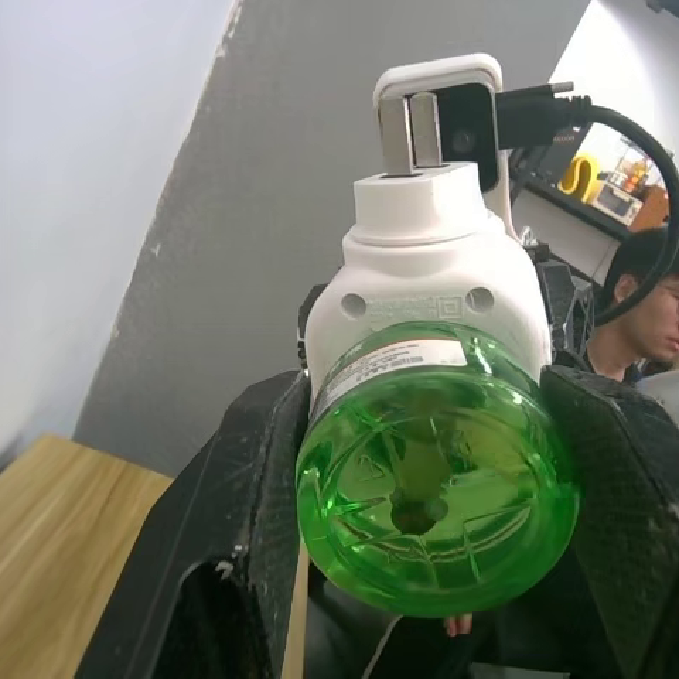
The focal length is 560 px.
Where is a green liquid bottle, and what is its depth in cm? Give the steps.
Position in the image: (440, 495)
Endpoints: (367, 340), (483, 609)
Apparent size = sqrt((483 - 367)**2 + (609 - 340)**2) = 293 px
Actual size ~ 4.7 cm
Distance = focal length * actual size / apparent size = 560 * 4.7 / 293 = 9.0 cm
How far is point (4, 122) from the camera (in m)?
0.296
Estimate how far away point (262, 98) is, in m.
0.635
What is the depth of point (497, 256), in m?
0.113
